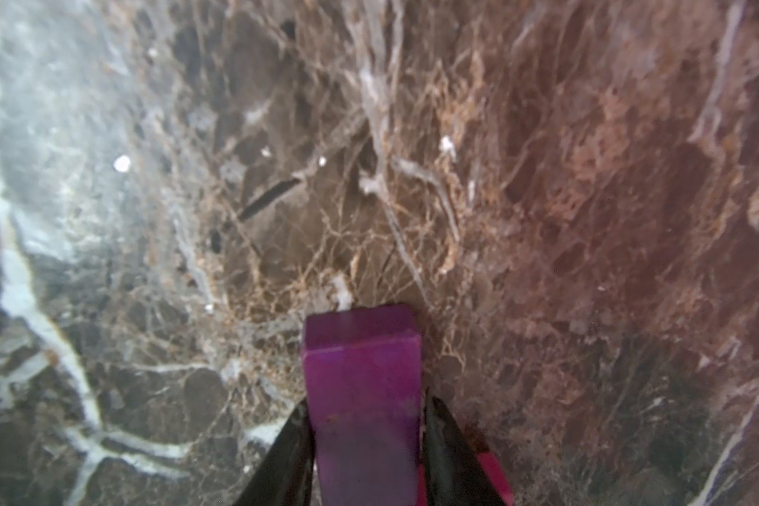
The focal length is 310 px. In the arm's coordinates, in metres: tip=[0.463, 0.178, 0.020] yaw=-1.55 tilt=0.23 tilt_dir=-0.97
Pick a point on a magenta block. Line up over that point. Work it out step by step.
Magenta block: at (360, 345)
Spot straight below the gripper: (369, 413)
Error right in the image ≈ -0.004 m
Error up in the image ≈ 0.031 m
Image right, in the arm's axes = (cos(yaw), sin(yaw)) = (cos(-1.55), sin(-1.55)) = (0.021, -1.000)
Image up, in the arm's axes = (-sin(yaw), cos(yaw)) = (1.000, 0.021)
Move = error right × image right + error up × image up = -0.004 × (0.021, -1.000) + 0.031 × (1.000, 0.021) = (0.031, 0.005) m
Goal = tip + move = (0.463, 0.178) + (0.031, 0.005) = (0.494, 0.183) m
Distance to move = √(0.031² + 0.005²) = 0.031 m
Already lined up (within 0.02 m)? 0.031 ≥ 0.02, so no
